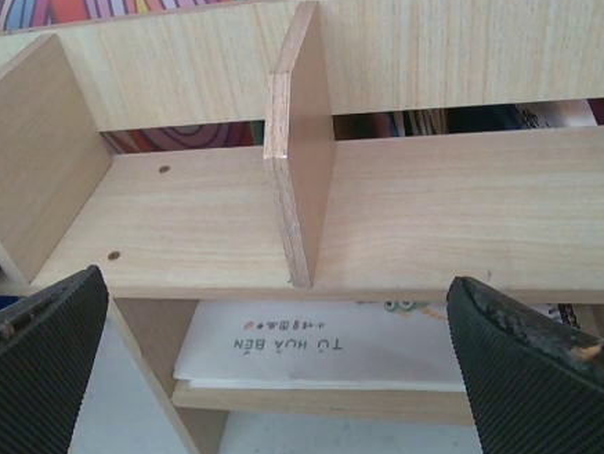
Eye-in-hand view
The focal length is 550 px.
What's the z-distance of point (371, 219) from the camera?
Answer: 0.336 m
Relative to the camera, is point (187, 302) nearer than point (62, 417)? Write 1 for yes and 0 for no.
Answer: 0
Estimate the distance between the camera and point (208, 79).
Answer: 0.379 m
Tell me which of point (545, 25) and point (586, 321) is more distant from the lens.
Answer: Point (586, 321)
